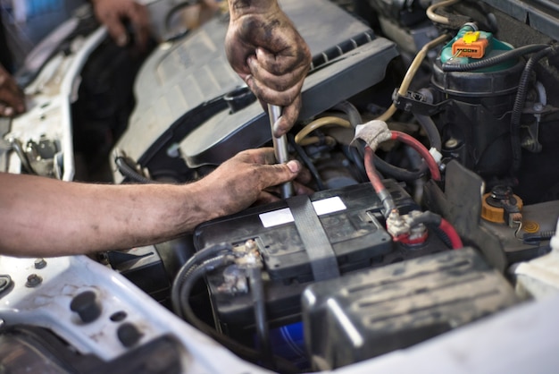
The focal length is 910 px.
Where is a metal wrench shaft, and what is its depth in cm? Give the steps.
Position in the image: (279, 148)
Edge pixels: (271, 105), (288, 197)
Apparent span = √((288 − 271)² + (197 − 105)²) = 94 px
True span ≈ 10.8 cm
Depth = focal length × true span ÷ apparent span = 910 × 10.8 ÷ 94 = 104.6 cm
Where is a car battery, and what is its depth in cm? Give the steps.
Position in the image: (292, 253)
Edge pixels: (208, 287), (415, 205)
Apparent span = √((415 − 208)² + (287 − 205)²) = 223 px
True span ≈ 22.3 cm
Depth = focal length × true span ÷ apparent span = 910 × 22.3 ÷ 223 = 91.0 cm
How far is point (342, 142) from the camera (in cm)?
111.1
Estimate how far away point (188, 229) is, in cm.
98.0
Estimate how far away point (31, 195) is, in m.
0.937
